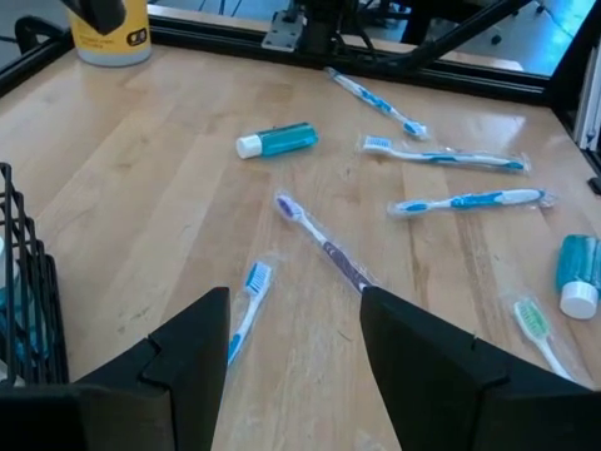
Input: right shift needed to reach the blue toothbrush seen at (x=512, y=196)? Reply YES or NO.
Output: YES.
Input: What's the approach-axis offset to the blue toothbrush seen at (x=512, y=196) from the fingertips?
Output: Approximately 306 mm.
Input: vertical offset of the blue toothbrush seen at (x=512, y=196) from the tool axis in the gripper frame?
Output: Down 53 mm.
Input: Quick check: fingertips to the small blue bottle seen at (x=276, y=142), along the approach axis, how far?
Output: Approximately 351 mm.
